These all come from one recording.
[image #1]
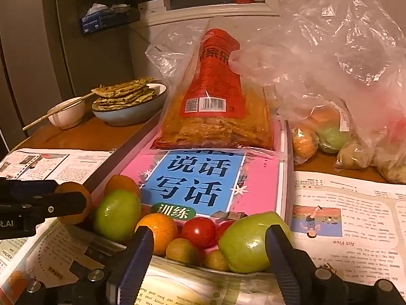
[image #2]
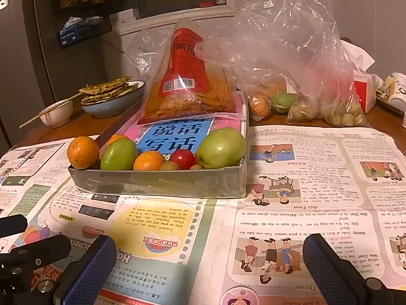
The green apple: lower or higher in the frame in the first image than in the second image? lower
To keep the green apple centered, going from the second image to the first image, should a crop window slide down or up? down
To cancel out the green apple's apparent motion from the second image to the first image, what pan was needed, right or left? left
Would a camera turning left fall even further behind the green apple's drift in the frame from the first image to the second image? yes
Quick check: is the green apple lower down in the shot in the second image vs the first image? no
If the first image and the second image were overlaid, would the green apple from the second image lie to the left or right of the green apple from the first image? right
